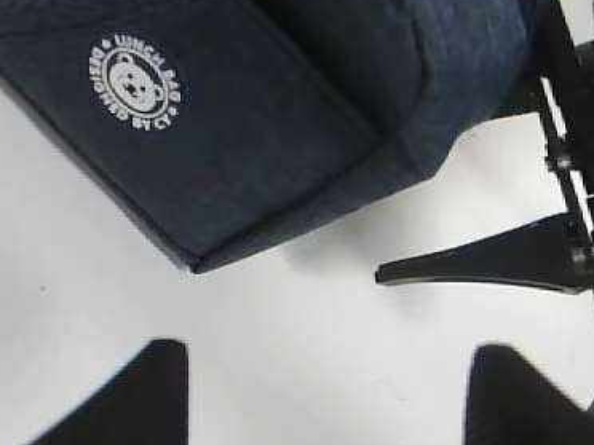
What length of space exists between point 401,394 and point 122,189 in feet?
0.50

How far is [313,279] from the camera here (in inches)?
13.67

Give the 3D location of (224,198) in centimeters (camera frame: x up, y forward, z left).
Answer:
(0.8, 26.3, 2.4)

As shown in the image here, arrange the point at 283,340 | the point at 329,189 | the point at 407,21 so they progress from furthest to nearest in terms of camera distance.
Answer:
the point at 283,340 > the point at 329,189 > the point at 407,21

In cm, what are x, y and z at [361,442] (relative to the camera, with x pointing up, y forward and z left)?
(-9.4, 33.8, -2.8)

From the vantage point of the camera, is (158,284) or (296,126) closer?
(296,126)

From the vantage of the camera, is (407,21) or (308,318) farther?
(308,318)

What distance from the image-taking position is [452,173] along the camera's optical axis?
391 mm

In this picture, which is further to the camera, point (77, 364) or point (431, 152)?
point (77, 364)

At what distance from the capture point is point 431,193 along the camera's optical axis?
38.3 centimetres

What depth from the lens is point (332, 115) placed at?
0.704 feet

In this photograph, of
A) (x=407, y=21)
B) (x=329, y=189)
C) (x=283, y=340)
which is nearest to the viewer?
(x=407, y=21)

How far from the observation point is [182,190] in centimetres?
27.1

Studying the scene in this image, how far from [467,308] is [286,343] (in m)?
0.10

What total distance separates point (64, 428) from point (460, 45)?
0.412 ft

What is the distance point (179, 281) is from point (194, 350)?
0.03m

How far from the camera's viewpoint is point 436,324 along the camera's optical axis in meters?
0.37

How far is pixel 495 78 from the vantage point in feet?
0.65

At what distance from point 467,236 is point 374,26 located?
0.23 metres

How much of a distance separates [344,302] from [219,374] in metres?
0.07

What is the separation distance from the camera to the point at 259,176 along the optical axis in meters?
0.25

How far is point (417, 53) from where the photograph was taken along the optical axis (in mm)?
171

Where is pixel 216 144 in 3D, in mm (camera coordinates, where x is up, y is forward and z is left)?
(25, 246, 25)
